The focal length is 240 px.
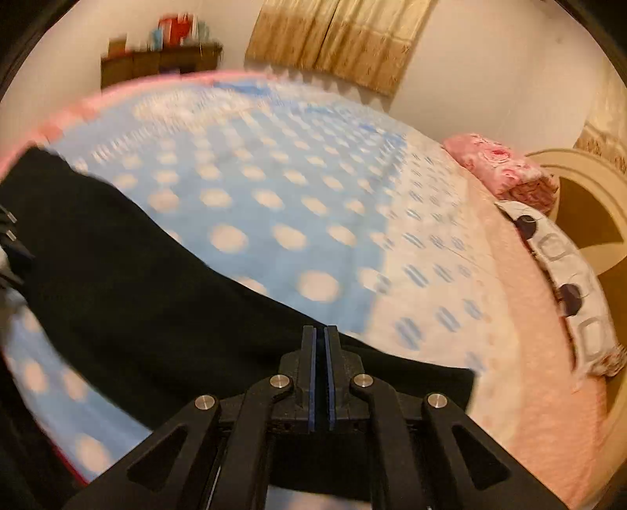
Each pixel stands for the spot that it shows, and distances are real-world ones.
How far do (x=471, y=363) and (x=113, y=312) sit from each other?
31.9 cm

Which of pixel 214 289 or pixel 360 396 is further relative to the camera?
pixel 214 289

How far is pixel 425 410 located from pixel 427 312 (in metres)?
0.181

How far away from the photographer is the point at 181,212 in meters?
0.211

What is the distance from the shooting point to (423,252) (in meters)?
0.295

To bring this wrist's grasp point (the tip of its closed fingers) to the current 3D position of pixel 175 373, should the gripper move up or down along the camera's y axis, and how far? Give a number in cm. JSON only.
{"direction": "down", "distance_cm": 2.5}

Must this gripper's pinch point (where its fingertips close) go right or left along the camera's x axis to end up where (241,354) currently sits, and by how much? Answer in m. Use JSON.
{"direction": "left", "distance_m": 0.048}

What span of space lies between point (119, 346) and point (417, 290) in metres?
0.268

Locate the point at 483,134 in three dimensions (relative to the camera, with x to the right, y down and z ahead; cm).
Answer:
(153.0, -123.5, 153.2)

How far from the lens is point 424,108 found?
1.615m

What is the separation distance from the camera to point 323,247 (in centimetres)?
23.8

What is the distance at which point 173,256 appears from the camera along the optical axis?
16.2cm

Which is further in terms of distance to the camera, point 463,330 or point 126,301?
point 463,330

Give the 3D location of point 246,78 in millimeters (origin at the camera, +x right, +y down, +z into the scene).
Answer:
(-325, -901, 829)

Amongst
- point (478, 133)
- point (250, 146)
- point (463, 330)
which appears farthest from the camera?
point (478, 133)

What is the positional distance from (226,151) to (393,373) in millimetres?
359

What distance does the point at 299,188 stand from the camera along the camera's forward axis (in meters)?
0.297

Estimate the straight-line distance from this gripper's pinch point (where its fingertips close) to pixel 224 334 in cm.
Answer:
6.2

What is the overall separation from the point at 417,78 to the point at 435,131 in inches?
20.73

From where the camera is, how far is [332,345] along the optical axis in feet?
0.338

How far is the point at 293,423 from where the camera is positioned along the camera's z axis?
0.063 m

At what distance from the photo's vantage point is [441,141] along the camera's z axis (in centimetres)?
176.1

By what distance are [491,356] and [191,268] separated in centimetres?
32.0

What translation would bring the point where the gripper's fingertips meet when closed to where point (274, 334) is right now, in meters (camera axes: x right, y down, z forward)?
(-0.028, 0.006, 0.024)

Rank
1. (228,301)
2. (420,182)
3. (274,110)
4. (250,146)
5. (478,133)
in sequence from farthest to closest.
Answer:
(478,133), (274,110), (420,182), (250,146), (228,301)

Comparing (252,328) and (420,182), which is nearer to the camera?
(252,328)

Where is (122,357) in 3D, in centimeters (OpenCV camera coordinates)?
(-12.0, 5.4, 10.6)
